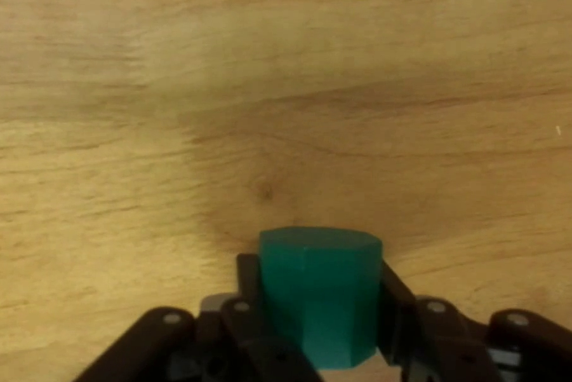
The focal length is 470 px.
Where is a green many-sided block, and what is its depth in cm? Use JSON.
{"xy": [324, 305], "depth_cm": 13.4}
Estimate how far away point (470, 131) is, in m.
0.164
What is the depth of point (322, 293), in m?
0.134
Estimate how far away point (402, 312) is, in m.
0.130
